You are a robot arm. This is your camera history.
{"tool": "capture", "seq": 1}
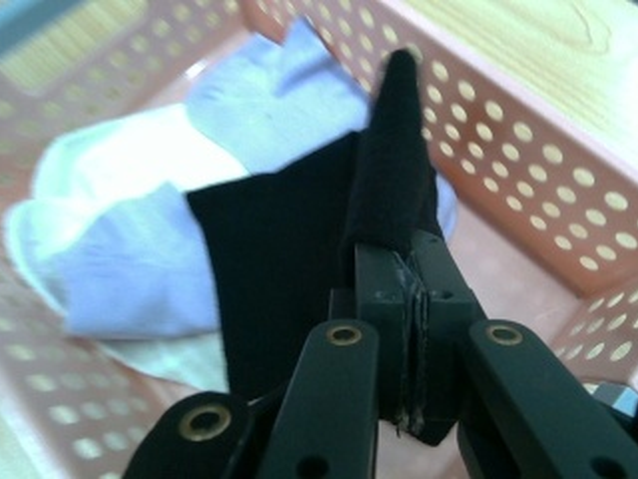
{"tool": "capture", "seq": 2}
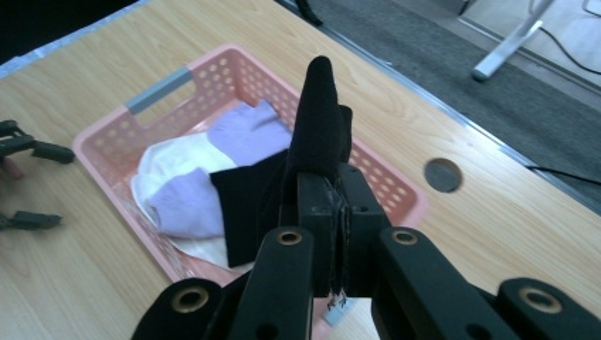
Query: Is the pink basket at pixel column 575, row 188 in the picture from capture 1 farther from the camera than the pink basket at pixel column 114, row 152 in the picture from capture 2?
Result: no
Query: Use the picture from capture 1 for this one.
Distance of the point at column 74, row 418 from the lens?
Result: 0.163m
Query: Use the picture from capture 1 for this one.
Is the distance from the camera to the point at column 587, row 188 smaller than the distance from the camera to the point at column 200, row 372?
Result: yes
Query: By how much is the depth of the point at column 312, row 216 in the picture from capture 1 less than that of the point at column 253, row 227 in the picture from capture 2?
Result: 0.114m
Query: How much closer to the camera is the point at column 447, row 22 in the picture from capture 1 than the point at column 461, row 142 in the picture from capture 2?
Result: 0.131m
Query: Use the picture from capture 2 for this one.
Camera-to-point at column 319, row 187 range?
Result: 0.095m
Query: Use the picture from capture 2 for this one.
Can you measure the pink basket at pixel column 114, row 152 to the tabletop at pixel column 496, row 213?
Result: 0.450m
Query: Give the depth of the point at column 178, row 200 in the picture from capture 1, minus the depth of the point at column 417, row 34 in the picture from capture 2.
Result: -1.149m
